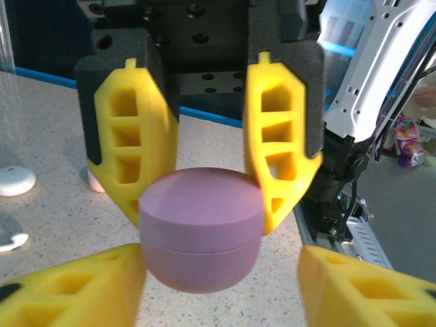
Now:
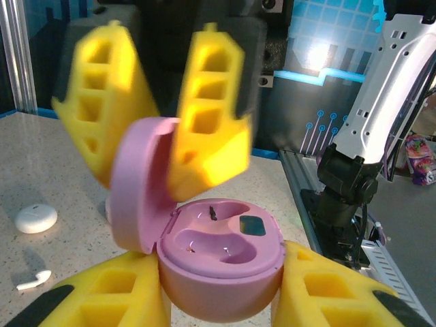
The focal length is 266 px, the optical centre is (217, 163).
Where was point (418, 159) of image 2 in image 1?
[406, 140]
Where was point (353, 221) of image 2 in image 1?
[339, 197]
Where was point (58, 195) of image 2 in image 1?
[37, 159]
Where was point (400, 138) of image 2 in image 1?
[391, 119]
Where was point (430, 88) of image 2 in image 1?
[426, 69]
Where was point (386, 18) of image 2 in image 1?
out of view
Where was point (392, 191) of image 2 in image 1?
[378, 170]
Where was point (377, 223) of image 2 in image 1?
[362, 201]
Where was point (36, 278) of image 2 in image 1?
[12, 242]
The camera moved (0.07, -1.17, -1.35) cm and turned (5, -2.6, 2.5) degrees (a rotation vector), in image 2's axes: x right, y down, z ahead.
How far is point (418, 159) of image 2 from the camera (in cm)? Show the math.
Same point in image 1: (406, 140)
Lens distortion: small
Without the rotation = (406, 140) rotated by (-5, 2.6, -2.5) degrees = (423, 154)
Shift in x = 423 − 418 = 5 px, too small to triangulate
Estimated depth ≈ 69.7 cm
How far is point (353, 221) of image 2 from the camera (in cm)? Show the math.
Same point in image 1: (339, 197)
Lens distortion: small
Without the rotation = (339, 197) rotated by (-5, 2.6, -2.5) degrees = (358, 216)
Shift in x = 358 − 353 = 5 px, too small to triangulate
Estimated depth ≈ 50.8 cm
